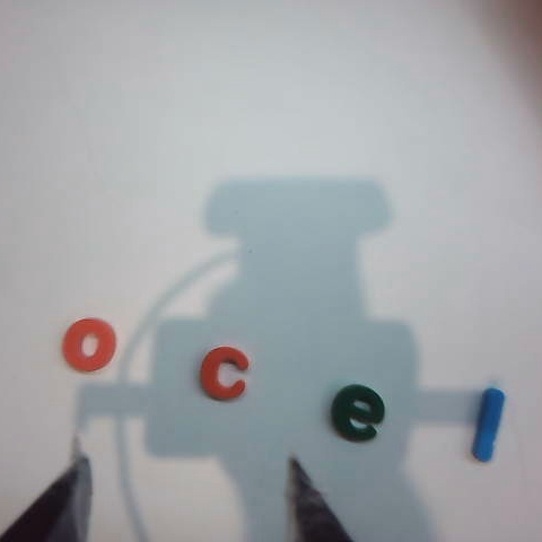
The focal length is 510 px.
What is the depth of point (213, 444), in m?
0.238
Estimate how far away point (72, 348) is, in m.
0.245
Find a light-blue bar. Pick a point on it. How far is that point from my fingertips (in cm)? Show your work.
Where the fingertips would meet: at (187, 469), depth ≈ 9.6 cm
Light-blue bar: at (488, 424), depth ≈ 22.9 cm
Forward = object depth − fingertip depth = 22.9 − 9.6 = 13.3 cm
Right of the fingertips ≈ 12.1 cm
Down from the fingertips ≈ 3.1 cm
Total distance = √(forward² + right² + down²) = √(13.3² + 12.1² + 3.1²) = 18.2 cm
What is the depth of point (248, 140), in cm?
25.4
